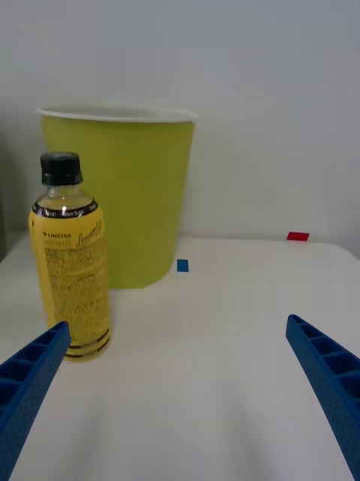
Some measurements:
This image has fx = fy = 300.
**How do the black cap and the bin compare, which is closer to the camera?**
the black cap

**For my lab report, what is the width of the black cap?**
0.03 m

